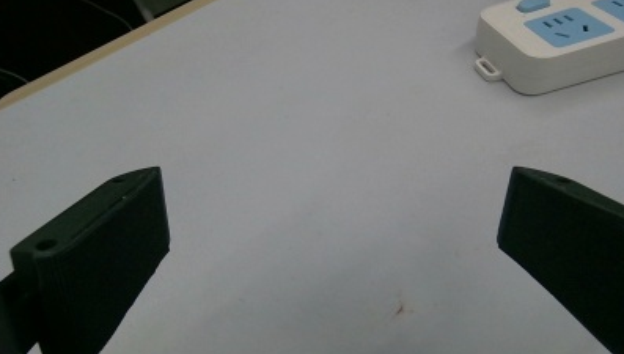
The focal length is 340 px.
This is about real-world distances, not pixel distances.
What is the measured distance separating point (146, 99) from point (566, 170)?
0.311m

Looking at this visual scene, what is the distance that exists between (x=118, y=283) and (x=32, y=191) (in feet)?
0.821

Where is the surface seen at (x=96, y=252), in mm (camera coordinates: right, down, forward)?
(-41, 14, 64)

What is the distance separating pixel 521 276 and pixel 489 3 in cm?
24.4

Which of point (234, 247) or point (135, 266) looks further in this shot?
point (234, 247)

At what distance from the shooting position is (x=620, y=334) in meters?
0.067

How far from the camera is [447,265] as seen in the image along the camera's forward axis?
0.158m

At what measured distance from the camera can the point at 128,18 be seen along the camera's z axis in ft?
3.831

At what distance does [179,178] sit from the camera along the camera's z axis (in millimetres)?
229

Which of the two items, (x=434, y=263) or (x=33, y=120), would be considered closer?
(x=434, y=263)

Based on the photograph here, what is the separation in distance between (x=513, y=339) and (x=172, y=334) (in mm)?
150

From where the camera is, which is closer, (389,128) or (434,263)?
(434,263)

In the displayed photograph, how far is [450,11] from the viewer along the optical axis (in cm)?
29.3

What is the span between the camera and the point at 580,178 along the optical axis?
0.172m

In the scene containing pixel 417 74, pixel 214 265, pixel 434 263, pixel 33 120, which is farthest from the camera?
pixel 33 120

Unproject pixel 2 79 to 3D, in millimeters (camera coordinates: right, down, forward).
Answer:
(-937, -295, 1014)

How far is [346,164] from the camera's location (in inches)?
8.18

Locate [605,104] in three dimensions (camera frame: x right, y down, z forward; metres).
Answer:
(0.171, -0.042, 0.198)

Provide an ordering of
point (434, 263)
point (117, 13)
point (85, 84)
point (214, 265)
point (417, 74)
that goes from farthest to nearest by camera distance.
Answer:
point (117, 13) > point (85, 84) > point (417, 74) > point (214, 265) > point (434, 263)

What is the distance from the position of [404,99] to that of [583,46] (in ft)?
0.330

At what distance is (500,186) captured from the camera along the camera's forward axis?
0.585 feet

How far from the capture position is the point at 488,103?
21.7 cm

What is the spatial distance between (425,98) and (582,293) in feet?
0.580
